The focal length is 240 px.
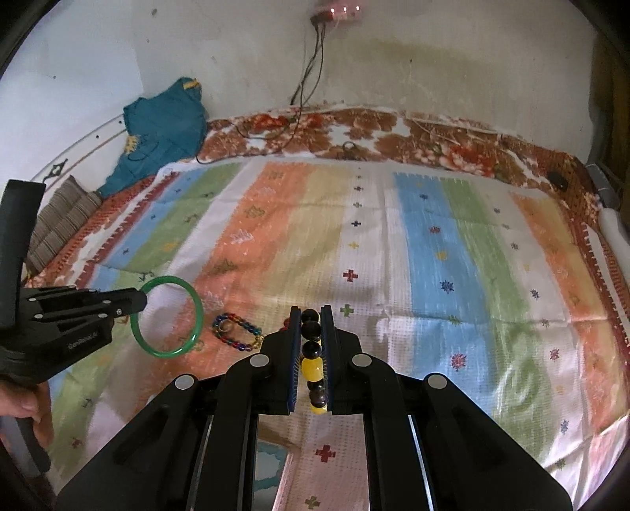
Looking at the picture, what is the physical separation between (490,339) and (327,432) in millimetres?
234

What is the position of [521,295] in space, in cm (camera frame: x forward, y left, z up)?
(28.2, -33.5, -6.2)

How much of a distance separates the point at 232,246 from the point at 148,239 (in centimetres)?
21.8

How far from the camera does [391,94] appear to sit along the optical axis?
688 mm

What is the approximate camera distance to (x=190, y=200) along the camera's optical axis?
51.2 centimetres

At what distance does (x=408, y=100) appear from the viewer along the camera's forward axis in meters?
0.684

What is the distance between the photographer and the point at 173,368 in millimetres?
246

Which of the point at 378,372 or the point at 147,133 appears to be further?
the point at 147,133

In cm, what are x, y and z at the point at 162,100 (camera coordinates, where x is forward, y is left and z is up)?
(75.3, 67.8, 70.2)

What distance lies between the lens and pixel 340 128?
27.77 inches

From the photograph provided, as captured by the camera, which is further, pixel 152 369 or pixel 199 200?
pixel 199 200

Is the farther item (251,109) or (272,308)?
(251,109)

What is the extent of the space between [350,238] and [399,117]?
0.582 m

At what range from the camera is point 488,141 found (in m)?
0.597

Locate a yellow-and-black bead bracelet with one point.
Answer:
(311, 368)

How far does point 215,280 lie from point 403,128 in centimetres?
70.3

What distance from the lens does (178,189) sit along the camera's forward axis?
570mm

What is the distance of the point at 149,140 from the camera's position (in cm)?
67.8
